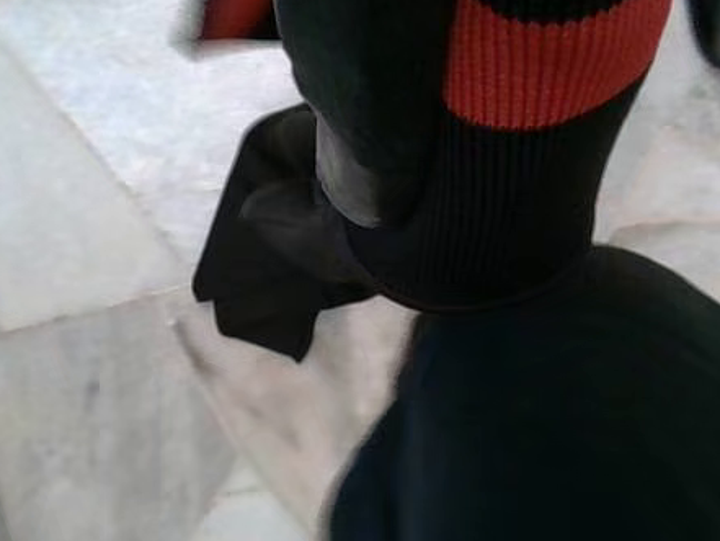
- Find the depth of the surface at (707, 239).
[1] 0.347 m
[2] 0.610 m
- 2
- Compute the depth of the surface at (693, 66) in camera coordinates.
[1] 0.925 m
[2] 1.459 m
[3] 0.587 m
- 3
- The surface at (72, 298) is how far from the camera?
[1] 1.024 m
[2] 0.704 m
- 2
- The surface at (644, 128) and the surface at (219, 442): which is further from the camera?
[1] the surface at (219, 442)
[2] the surface at (644, 128)
- 1
- Estimate the camera's range to the surface at (338, 414).
[1] 0.993 m
[2] 1.425 m
[3] 0.692 m
- 3
- From this vantage point, how far off is the surface at (111, 159)?
[1] 0.355 m
[2] 0.674 m
- 2
